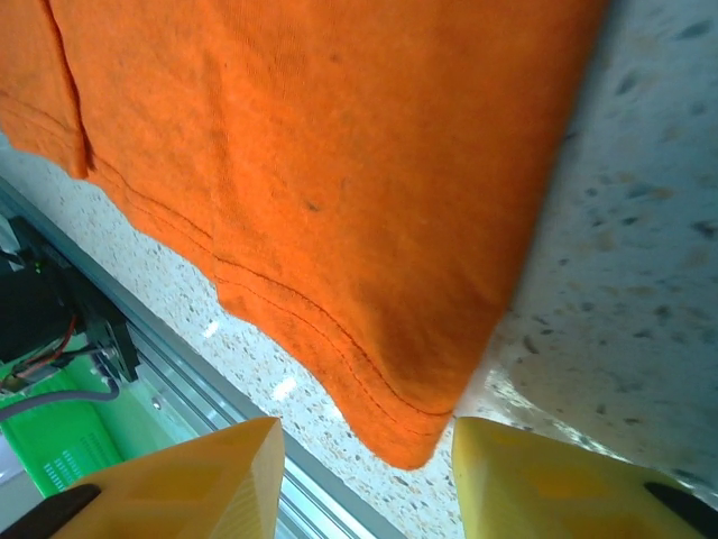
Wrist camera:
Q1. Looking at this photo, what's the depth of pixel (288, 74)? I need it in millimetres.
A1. about 92 mm

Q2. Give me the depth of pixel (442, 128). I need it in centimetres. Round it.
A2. about 7 cm

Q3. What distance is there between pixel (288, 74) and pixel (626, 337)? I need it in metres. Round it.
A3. about 0.08 m

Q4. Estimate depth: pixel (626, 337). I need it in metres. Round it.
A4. about 0.07 m

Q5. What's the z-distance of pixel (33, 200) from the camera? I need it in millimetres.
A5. about 331 mm

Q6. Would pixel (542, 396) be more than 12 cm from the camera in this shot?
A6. no

